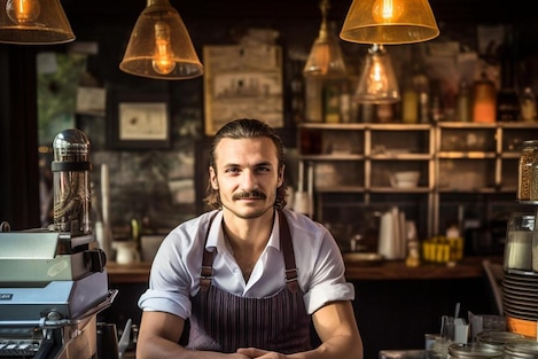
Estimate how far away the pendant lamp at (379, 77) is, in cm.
427.3
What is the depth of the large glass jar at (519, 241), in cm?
256.2
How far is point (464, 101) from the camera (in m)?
5.812
